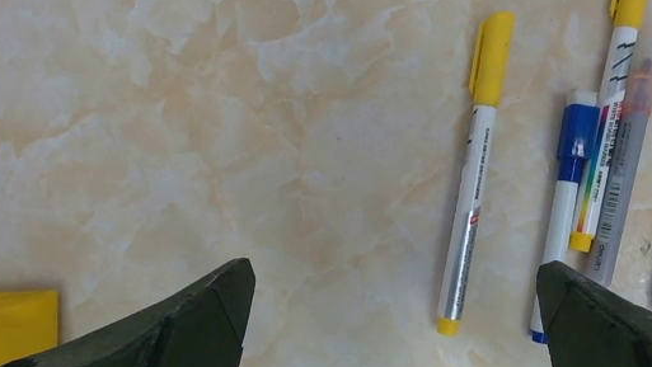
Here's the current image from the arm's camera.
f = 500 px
**Find the depth of the silver marker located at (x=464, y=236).**
213 mm

**Lateral offset direction of the silver marker relative to the TCP: left or right?**
Right

